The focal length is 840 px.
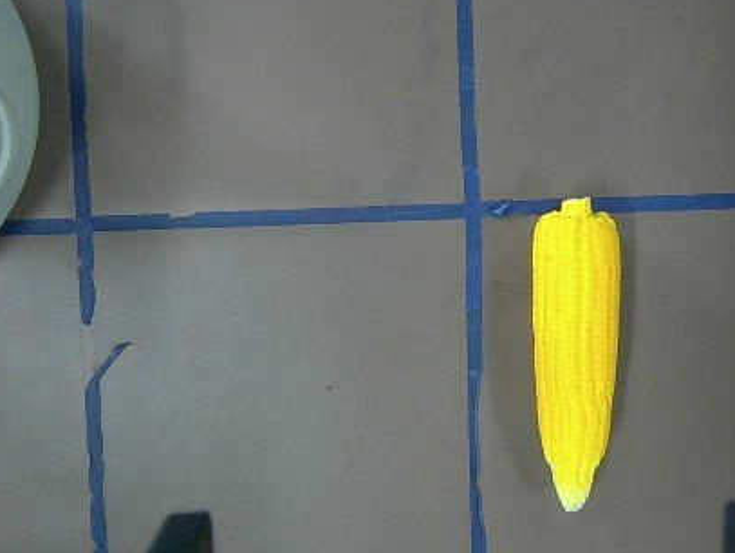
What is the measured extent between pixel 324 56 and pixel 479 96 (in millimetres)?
99

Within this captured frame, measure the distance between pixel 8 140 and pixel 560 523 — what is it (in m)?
0.398

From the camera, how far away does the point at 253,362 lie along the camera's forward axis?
0.538 meters

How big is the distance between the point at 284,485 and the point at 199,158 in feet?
0.703

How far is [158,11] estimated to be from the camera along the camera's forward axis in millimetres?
515

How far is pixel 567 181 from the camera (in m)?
0.514

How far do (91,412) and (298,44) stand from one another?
0.880 feet

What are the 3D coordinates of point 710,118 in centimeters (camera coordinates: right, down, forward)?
(21.1, -9.7, 50.4)

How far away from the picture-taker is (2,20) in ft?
1.547

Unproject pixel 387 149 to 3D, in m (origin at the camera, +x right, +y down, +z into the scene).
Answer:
(0.012, -0.079, 0.518)

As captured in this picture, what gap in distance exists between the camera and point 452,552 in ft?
1.790

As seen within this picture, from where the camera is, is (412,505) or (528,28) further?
(412,505)

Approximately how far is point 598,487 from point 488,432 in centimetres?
7.8

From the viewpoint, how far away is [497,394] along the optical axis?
1.746 ft

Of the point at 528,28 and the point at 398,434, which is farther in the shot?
the point at 398,434

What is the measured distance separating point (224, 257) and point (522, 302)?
18.9 cm

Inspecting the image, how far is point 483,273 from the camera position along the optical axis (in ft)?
1.718

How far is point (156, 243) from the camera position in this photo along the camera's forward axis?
1.748ft

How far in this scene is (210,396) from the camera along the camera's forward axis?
1.779ft

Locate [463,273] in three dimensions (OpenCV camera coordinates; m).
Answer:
(0.060, -0.002, 0.524)
